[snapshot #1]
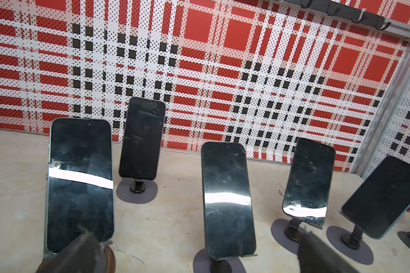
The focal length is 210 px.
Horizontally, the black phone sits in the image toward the left.
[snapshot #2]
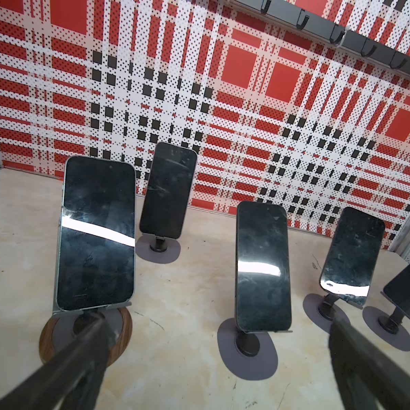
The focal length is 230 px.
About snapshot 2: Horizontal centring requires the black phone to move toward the left.
